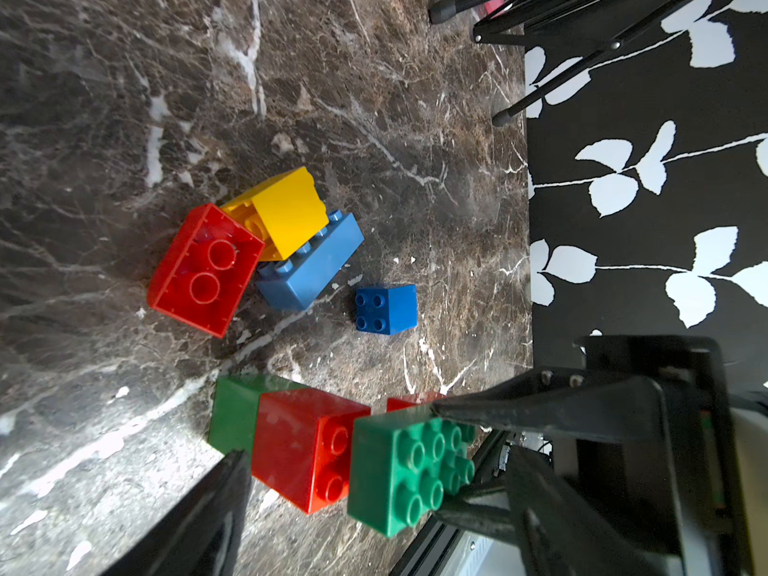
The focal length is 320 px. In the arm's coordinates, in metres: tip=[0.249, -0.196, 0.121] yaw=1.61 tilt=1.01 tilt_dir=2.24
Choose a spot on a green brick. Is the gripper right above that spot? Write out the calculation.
Green brick: pixel (233, 413)
Spot straight below the gripper: (271, 422)
Offset right in the image ≈ 0.005 m (measured in the arm's xy plane; from this camera angle, the point appears left of the landing spot)
Offset up in the image ≈ -0.004 m
Image right, in the arm's axes = (cos(yaw), sin(yaw)) = (cos(1.61), sin(1.61)) = (-0.039, 0.999)
Image up, in the arm's axes = (-sin(yaw), cos(yaw)) = (-0.999, -0.039)
Move = offset right * image right + offset up * image up = 0.005 * (-0.039, 0.999) + (-0.004) * (-0.999, -0.039) = (0.004, 0.005) m
Target = tip + move = (0.249, -0.196) + (0.004, 0.005) = (0.253, -0.191) m
Length of the move = sqrt(0.004^2 + 0.005^2) = 0.006 m
Lined up (within 0.02 m)? 0.006 < 0.02, so yes
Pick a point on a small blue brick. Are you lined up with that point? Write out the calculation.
Small blue brick: pixel (387, 307)
Spot straight below the gripper: (271, 422)
Offset right in the image ≈ 0.113 m
Offset up in the image ≈ 0.040 m
Image right, in the arm's axes = (cos(yaw), sin(yaw)) = (cos(1.61), sin(1.61)) = (-0.039, 0.999)
Image up, in the arm's axes = (-sin(yaw), cos(yaw)) = (-0.999, -0.039)
Move = offset right * image right + offset up * image up = 0.113 * (-0.039, 0.999) + 0.040 * (-0.999, -0.039) = (-0.044, 0.111) m
Target = tip + move = (0.249, -0.196) + (-0.044, 0.111) = (0.205, -0.085) m
Length of the move = sqrt((-0.044)^2 + 0.111^2) = 0.119 m
Lined up (within 0.02 m)? 0.119 >= 0.02, so no
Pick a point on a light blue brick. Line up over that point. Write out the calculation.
Light blue brick: pixel (316, 263)
Spot straight below the gripper: (271, 422)
Offset right in the image ≈ 0.044 m
Offset up in the image ≈ 0.063 m
Image right, in the arm's axes = (cos(yaw), sin(yaw)) = (cos(1.61), sin(1.61)) = (-0.039, 0.999)
Image up, in the arm's axes = (-sin(yaw), cos(yaw)) = (-0.999, -0.039)
Move = offset right * image right + offset up * image up = 0.044 * (-0.039, 0.999) + 0.063 * (-0.999, -0.039) = (-0.065, 0.041) m
Target = tip + move = (0.249, -0.196) + (-0.065, 0.041) = (0.184, -0.155) m
Length of the move = sqrt((-0.065)^2 + 0.041^2) = 0.077 m
Lined up before the move (within 0.02 m)? 0.077 >= 0.02, so no
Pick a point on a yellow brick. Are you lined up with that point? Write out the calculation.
Yellow brick: pixel (288, 210)
Spot straight below the gripper: (271, 422)
Offset right in the image ≈ 0.024 m
Offset up in the image ≈ 0.087 m
Image right, in the arm's axes = (cos(yaw), sin(yaw)) = (cos(1.61), sin(1.61)) = (-0.039, 0.999)
Image up, in the arm's axes = (-sin(yaw), cos(yaw)) = (-0.999, -0.039)
Move = offset right * image right + offset up * image up = 0.024 * (-0.039, 0.999) + 0.087 * (-0.999, -0.039) = (-0.088, 0.021) m
Target = tip + move = (0.249, -0.196) + (-0.088, 0.021) = (0.161, -0.175) m
Length of the move = sqrt((-0.088)^2 + 0.021^2) = 0.090 m
Lined up (within 0.02 m)? 0.090 >= 0.02, so no
